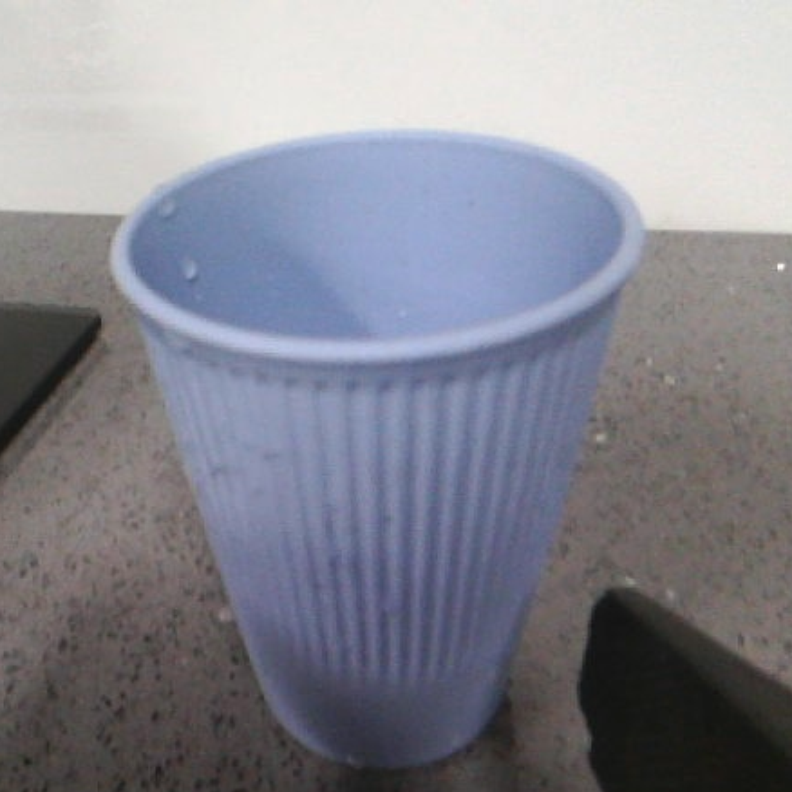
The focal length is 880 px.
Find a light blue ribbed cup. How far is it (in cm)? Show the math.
Position in the image: (377, 311)
Edge pixels: (251, 659), (412, 132)
Size in pixels = sqrt((412 - 251)**2 + (659 - 132)**2) = 551 px
Real size ~ 10.9 cm
Distance from the camera = focal length * real size / size in pixels = 880 * 10.9 / 551 = 17.4 cm
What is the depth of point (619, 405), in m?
0.28
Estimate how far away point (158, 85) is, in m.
0.39
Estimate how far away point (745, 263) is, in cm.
34.2
